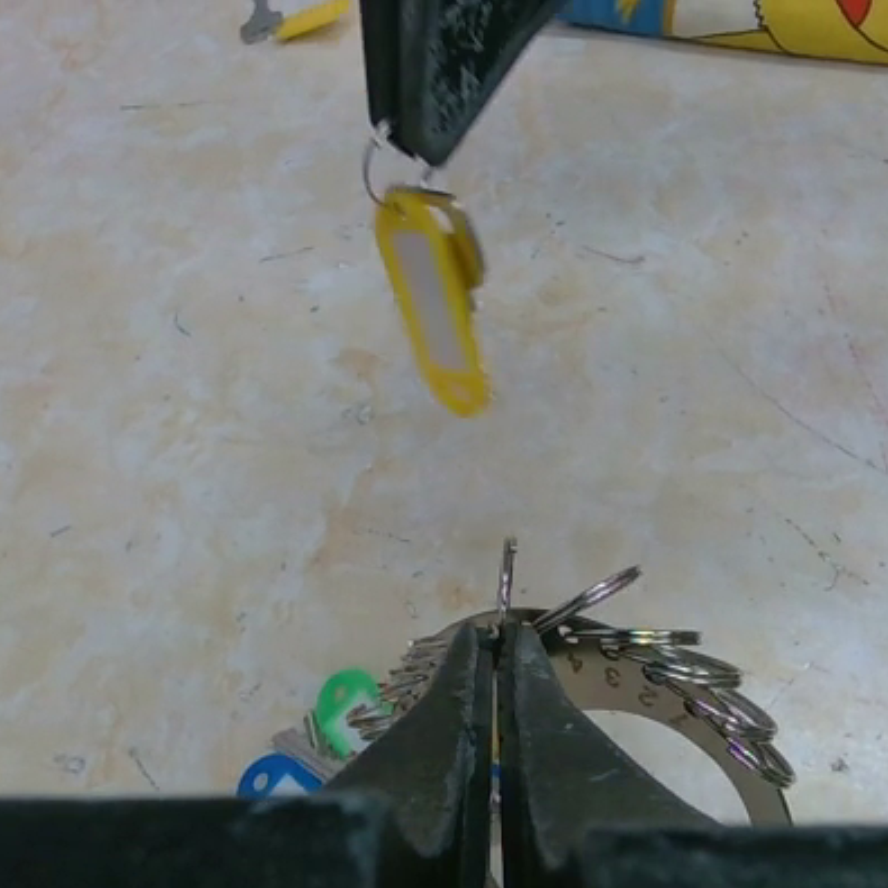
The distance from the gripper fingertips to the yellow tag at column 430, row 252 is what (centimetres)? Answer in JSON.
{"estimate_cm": 7.6}
